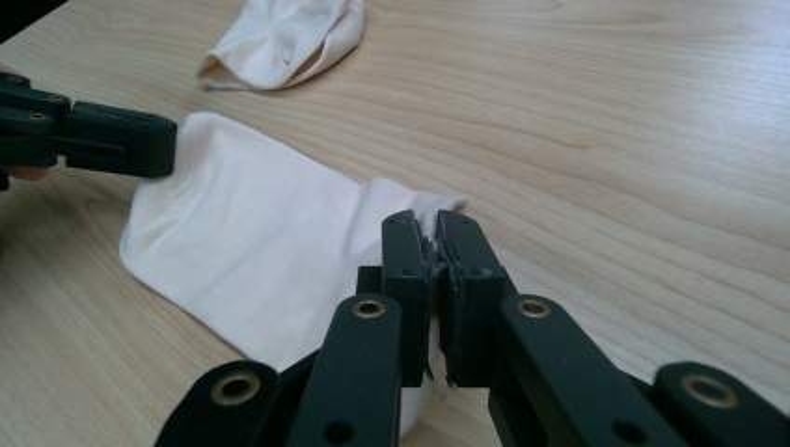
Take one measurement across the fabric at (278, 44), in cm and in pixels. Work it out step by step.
Physical size ≈ 8.1 cm
Edge pixels: (217, 44), (354, 44)
Size in pixels = 354 - 217 = 137 px
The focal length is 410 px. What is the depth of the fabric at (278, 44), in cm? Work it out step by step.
Distance from the camera = focal length · physical size / size in pixels = 410 · 8.1 / 137 = 24.2 cm
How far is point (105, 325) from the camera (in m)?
0.16
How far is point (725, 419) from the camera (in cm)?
5.0
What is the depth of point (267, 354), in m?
0.13
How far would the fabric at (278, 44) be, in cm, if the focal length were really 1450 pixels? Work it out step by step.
Distance from the camera = focal length · physical size / size in pixels = 1450 · 8.1 / 137 = 85.7 cm
